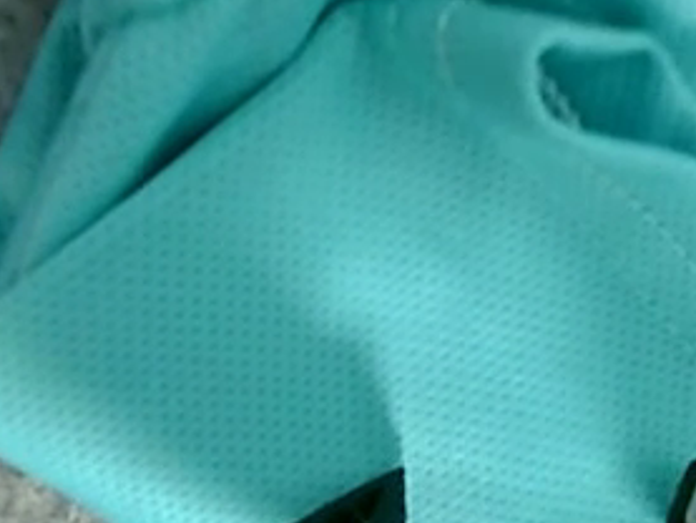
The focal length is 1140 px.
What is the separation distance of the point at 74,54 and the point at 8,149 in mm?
12

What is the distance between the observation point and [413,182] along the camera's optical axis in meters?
0.124

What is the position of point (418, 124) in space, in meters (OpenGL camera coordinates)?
(0.008, 0.015, -0.123)

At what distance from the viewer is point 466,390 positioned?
130 millimetres

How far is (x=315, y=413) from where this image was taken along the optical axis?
5.11 inches

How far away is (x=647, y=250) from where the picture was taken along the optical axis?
0.123m

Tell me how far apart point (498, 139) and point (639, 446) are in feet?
0.130

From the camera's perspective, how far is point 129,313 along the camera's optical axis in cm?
12.6

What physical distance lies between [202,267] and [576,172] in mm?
42

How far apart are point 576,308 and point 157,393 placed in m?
0.048

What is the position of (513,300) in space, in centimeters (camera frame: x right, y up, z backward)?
(1.9, -0.4, -12.7)

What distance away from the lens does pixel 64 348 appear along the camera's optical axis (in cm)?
12.7

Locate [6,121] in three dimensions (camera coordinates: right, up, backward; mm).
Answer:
(-36, 15, -125)

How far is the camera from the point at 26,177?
0.126m

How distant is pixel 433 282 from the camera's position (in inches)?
5.00

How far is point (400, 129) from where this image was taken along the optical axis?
0.405ft

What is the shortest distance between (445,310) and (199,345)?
28 mm

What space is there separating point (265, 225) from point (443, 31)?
2.8cm
